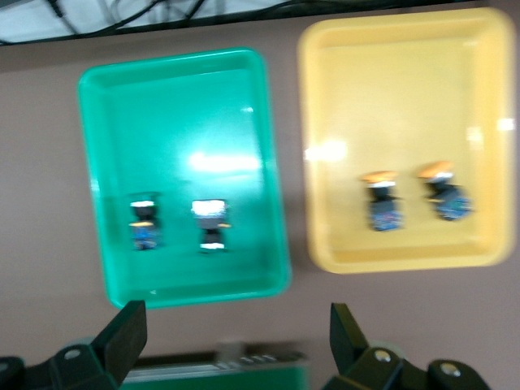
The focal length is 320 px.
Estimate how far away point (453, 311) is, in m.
0.448
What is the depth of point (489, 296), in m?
0.446
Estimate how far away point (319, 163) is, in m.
0.432
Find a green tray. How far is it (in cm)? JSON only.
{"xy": [177, 126], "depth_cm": 44.3}
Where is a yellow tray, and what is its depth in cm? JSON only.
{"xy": [405, 93], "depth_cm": 43.2}
